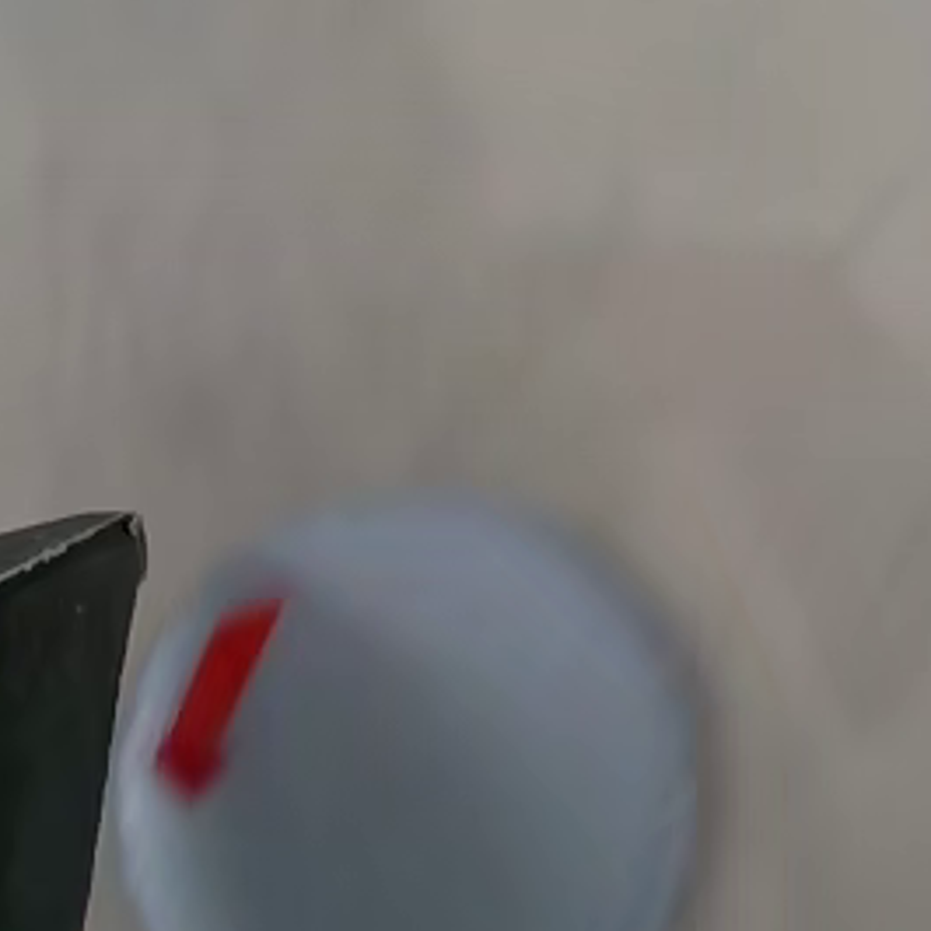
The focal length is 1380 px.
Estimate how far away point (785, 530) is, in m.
0.13
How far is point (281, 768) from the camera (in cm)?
12.3
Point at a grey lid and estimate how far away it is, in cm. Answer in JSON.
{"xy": [407, 799], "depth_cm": 12.2}
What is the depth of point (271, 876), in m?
0.12
